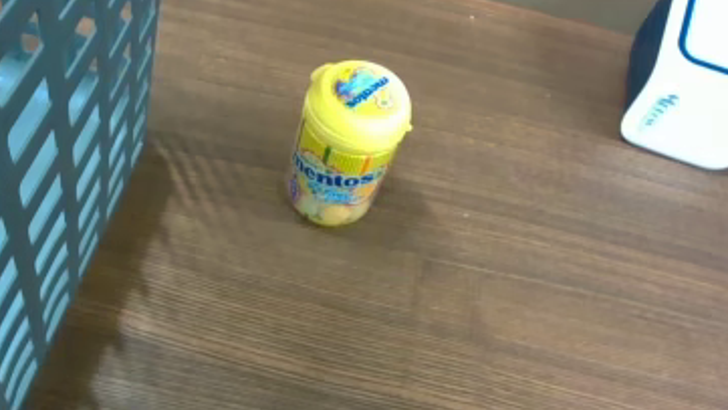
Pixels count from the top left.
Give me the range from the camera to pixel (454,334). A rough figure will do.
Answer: Around 15 inches
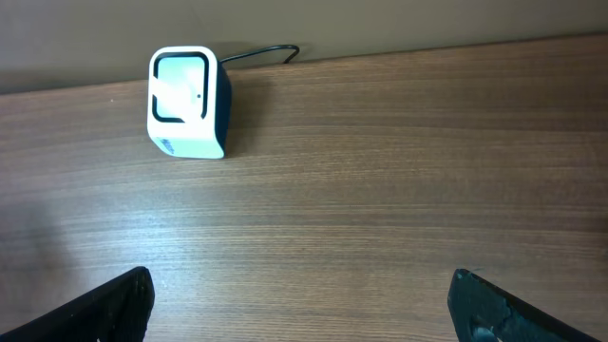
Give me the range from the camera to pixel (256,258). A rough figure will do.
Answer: Around 15 inches
